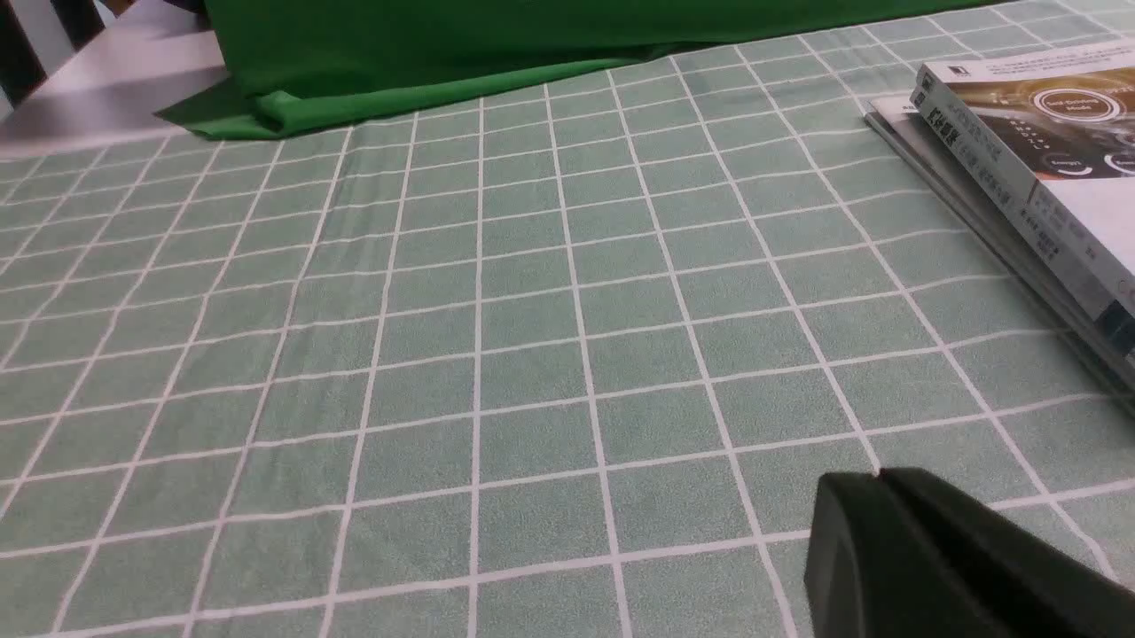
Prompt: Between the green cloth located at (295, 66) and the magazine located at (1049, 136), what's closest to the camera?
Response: The magazine, by the look of it.

